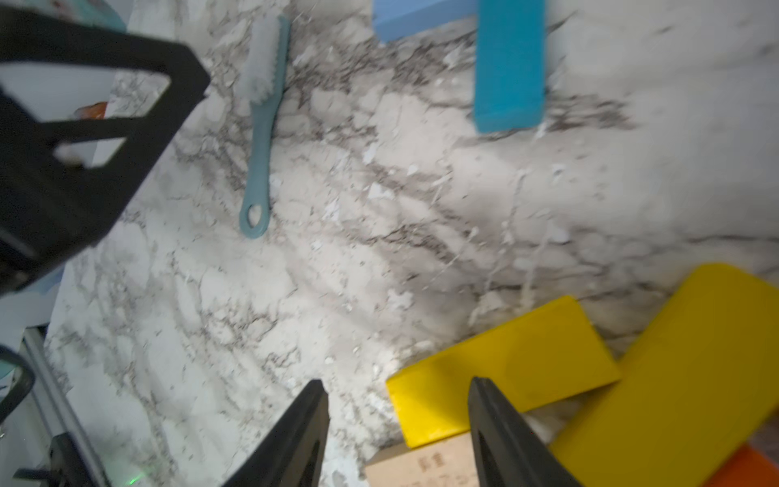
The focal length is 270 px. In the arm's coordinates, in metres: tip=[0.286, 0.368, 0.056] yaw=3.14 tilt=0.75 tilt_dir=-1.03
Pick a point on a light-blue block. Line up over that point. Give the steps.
Light-blue block: at (509, 36)
Spot straight below the gripper: (425, 370)
Gap right in the image ≈ 0.044 m
Gap up in the image ≈ 0.140 m
Image right, in the arm's axes = (cos(yaw), sin(yaw)) = (cos(3.14), sin(3.14)) = (-1.000, 0.002)
Image up, in the arm's axes = (-sin(yaw), cos(yaw)) = (-0.002, -1.000)
Move = gap right × image right + gap up × image up = 0.044 × (-1.000, 0.002) + 0.140 × (-0.002, -1.000) = (-0.044, -0.140) m
Goal = tip + move = (0.286, 0.368) + (-0.044, -0.140) = (0.242, 0.228) m
Distance to move = √((-0.044)² + (-0.140)²) = 0.147 m
Lined up to begin with (within 0.02 m)? 0.147 ≥ 0.02, so no
